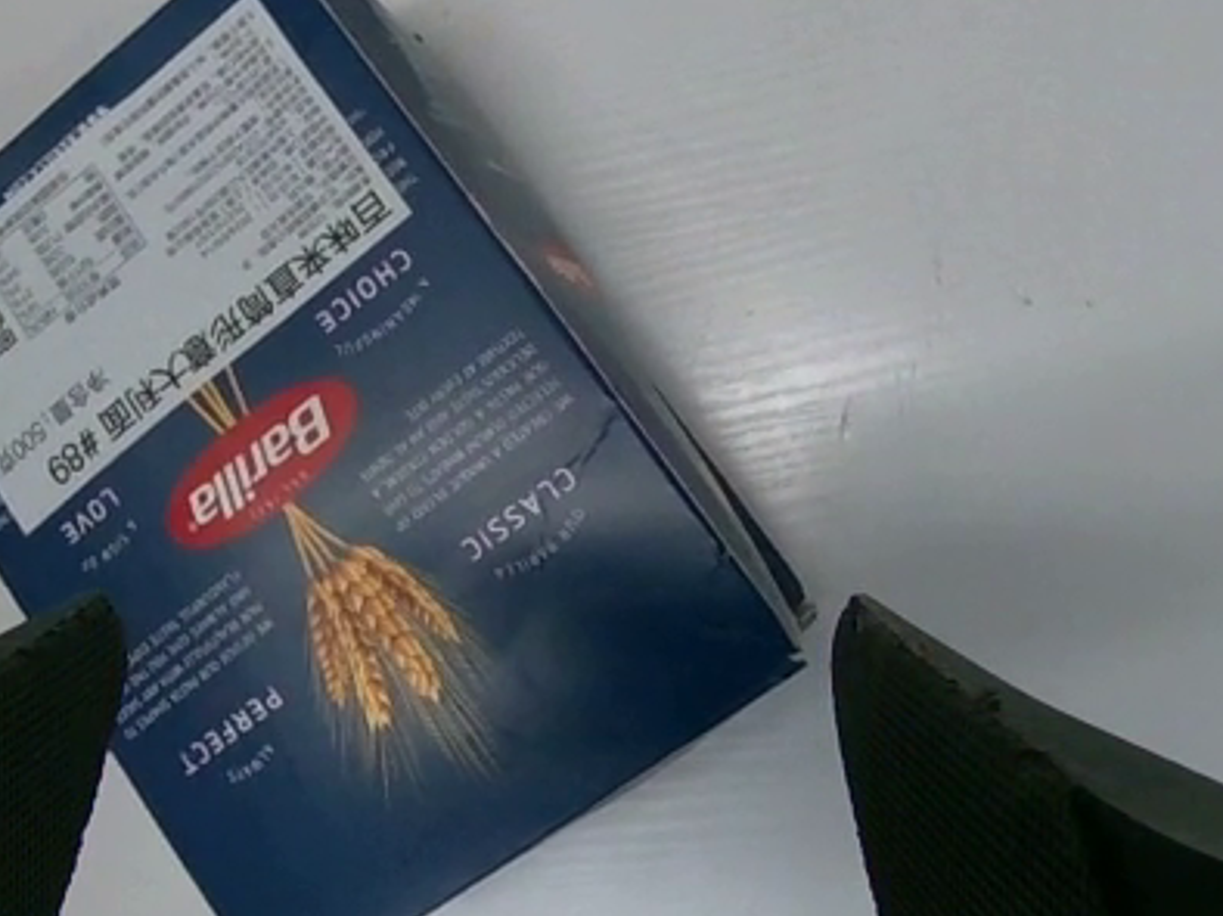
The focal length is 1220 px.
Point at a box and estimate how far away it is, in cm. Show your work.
Position in the image: (318, 467)
Endpoints: (68, 92), (557, 825)
Span in the image = √((557 − 68)² + (825 − 92)²) = 881 px
True span ≈ 19.1 cm
Distance from the camera = focal length × true span / span in the image = 1220 × 19.1 / 881 = 26.4 cm
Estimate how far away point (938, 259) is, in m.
0.292
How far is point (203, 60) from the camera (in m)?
0.263
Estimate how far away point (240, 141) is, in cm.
26.0
